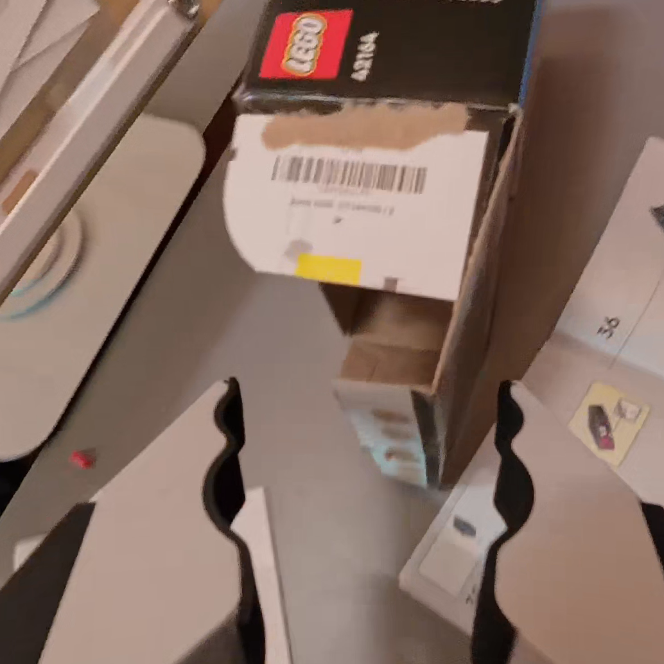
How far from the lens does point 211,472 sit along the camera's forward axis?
0.096 metres

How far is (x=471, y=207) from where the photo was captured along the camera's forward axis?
0.384 feet

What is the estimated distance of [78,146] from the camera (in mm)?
212

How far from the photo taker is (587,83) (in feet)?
1.001

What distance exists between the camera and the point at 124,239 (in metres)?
0.331

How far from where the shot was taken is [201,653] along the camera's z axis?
0.200ft

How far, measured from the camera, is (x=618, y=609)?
6.3cm

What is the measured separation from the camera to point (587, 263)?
256 mm
